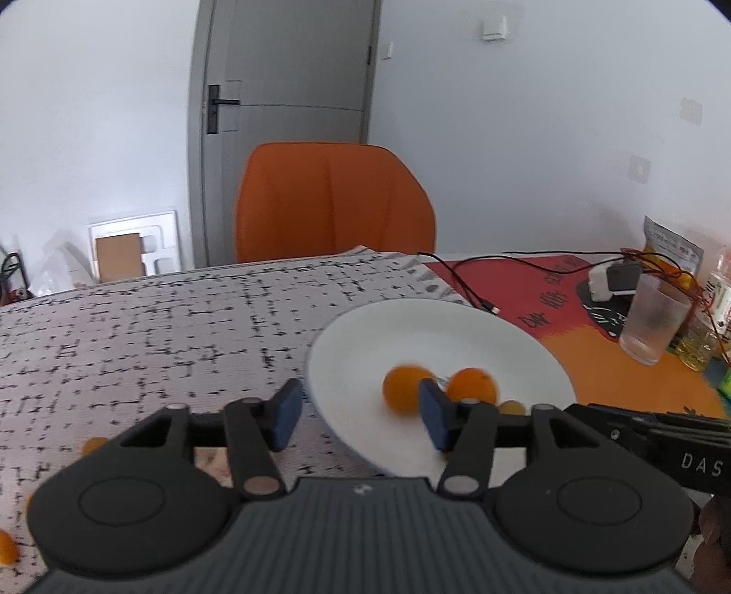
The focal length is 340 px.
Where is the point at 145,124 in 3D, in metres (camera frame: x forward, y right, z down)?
(1.119, -0.960, -0.803)

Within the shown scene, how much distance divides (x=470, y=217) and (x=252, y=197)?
0.74 metres

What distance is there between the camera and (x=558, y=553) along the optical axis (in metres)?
0.04

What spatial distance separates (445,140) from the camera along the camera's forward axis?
1.09 m

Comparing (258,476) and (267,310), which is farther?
(267,310)

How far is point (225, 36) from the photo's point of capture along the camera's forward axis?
41.81 inches

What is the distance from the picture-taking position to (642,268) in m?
0.42

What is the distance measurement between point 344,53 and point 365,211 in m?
1.16

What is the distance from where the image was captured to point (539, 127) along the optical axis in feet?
2.40

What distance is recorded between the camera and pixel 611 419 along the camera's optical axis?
12.0 cm

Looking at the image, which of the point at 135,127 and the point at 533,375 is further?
the point at 135,127

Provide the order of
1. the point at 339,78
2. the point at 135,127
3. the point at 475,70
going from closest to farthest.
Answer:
the point at 475,70 < the point at 135,127 < the point at 339,78

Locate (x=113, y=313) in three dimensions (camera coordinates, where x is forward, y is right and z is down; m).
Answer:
(0.309, -0.281, 0.009)

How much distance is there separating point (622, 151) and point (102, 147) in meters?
1.87

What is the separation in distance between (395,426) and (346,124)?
1631mm

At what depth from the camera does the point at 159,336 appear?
0.28 metres

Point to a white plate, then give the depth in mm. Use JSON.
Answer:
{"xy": [411, 334], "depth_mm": 305}

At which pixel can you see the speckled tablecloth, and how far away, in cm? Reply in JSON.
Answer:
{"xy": [160, 329], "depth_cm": 29.5}

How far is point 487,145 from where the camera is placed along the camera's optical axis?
36.38 inches

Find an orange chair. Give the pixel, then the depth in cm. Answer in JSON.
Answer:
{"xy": [334, 206], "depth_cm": 74.8}
